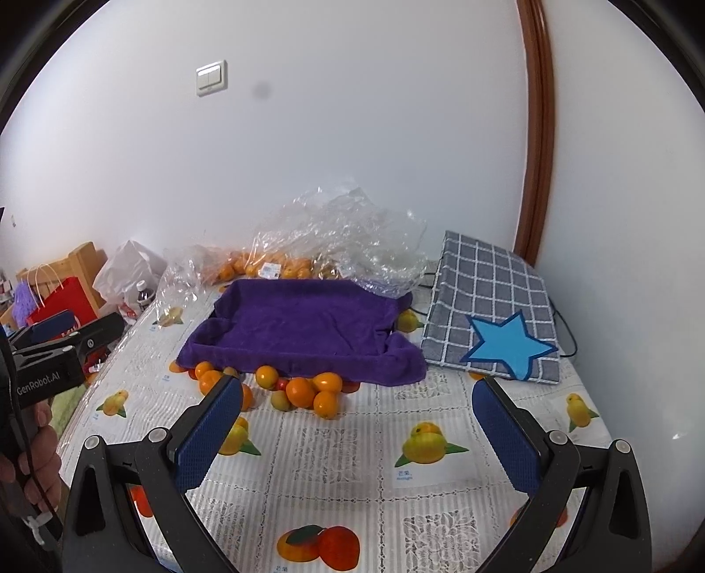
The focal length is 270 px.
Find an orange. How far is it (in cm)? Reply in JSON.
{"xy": [299, 390], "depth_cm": 32.1}
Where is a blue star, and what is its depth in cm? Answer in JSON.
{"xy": [507, 343], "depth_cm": 38.5}
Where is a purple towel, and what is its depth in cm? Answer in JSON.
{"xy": [312, 327], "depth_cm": 46.3}
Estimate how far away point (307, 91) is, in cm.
47.7
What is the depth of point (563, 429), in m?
0.26
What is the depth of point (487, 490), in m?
0.22
